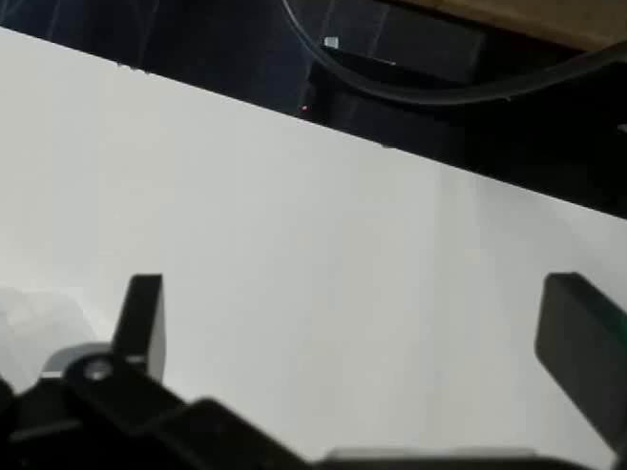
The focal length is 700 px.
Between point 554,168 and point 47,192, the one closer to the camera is point 47,192.
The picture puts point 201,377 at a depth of 31.2 centimeters.
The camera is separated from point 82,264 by 30.7 centimeters.
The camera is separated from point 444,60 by 103.6 centimeters.
